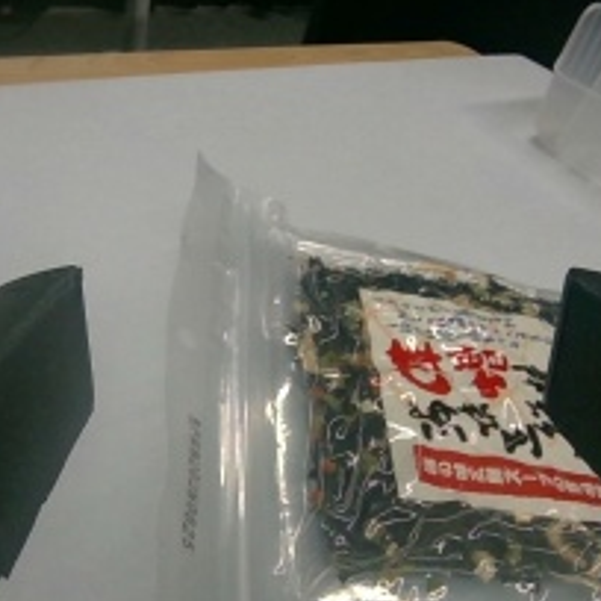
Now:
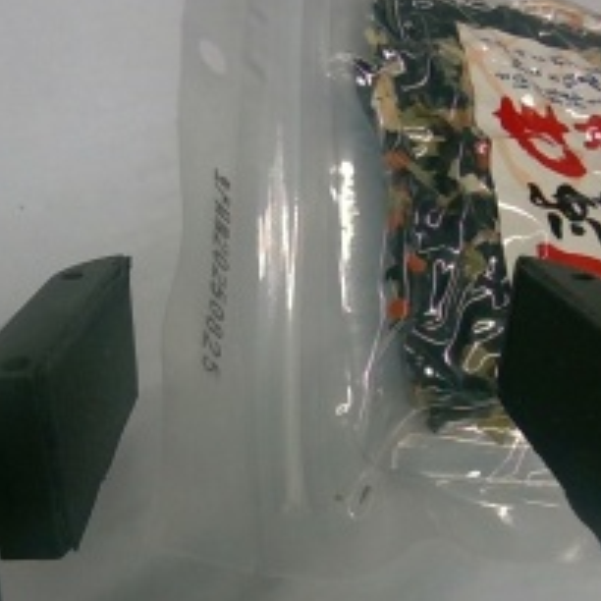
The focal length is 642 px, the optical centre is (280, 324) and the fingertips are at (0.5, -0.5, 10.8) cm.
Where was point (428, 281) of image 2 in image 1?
[337, 477]
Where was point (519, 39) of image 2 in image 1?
[405, 296]
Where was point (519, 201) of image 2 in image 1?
[401, 416]
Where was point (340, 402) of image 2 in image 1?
[276, 566]
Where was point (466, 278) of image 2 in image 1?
[364, 473]
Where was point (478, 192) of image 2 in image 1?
[372, 412]
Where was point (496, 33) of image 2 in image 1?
[388, 293]
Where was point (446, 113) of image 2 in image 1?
[350, 357]
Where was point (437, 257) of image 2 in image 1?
[343, 460]
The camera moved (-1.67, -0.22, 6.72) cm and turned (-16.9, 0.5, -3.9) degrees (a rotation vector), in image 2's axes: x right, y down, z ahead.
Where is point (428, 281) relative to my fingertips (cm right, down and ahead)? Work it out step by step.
Match in image 1: (337, 477)
Lens distortion: small
Without the rotation = (337, 477) rotated by (16.9, -0.5, 3.9) degrees = (326, 288)
Parallax in x = 326 - 428 = -102 px
Pixels from centre = 326 - 280 = 46 px
Depth = (focal length * move right - pixels from centre * move ahead) / parallax = (642 * (-1.67) - 46 * 6.72) / (-102) = (-1072.14 - 309.12) / (-102) = -1381.26 / (-102) = 13.5 cm
Right of the camera = (x - centre x) * depth / focal length = (428 - 280) * 13.5 / 642 = 3.1 cm
Down from the camera = (y - centre y) * depth / focal length = (281 - 324) * 13.5 / 642 = -0.9 cm
From the fingertips = (right, down, depth) - fingertips = (3.1, -0.9, 13.5) - (0.5, -0.5, 10.8) = (2.6, -0.4, 2.7) cm
Between the fingers? no
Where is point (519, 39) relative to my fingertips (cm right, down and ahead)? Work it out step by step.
Match in image 1: (405, 296)
Lens distortion: small
Without the rotation = (405, 296) rotated by (16.9, -0.5, 3.9) degrees = (415, 108)
Parallax in x = 415 - 519 = -104 px
Pixels from centre = 415 - 280 = 135 px
Depth = (focal length * move right - pixels from centre * move ahead) / parallax = (642 * (-1.67) - 135 * 6.72) / (-104) = (-1072.14 - 907.2) / (-104) = -1979.34 / (-104) = 19.0 cm
Right of the camera = (x - centre x) * depth / focal length = (519 - 280) * 19.0 / 642 = 7.1 cm
Down from the camera = (y - centre y) * depth / focal length = (39 - 324) * 19.0 / 642 = -8.4 cm
From the fingertips = (right, down, depth) - fingertips = (7.1, -8.4, 19.0) - (0.5, -0.5, 10.8) = (6.6, -7.9, 8.2) cm
Between the fingers? no
